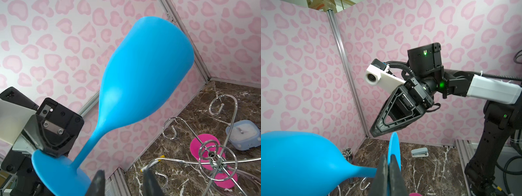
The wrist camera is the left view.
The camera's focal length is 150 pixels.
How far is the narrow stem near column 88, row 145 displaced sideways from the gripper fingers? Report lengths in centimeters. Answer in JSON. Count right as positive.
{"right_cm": -3.4}
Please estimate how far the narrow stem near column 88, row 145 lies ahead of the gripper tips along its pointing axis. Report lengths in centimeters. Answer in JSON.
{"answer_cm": 5.4}
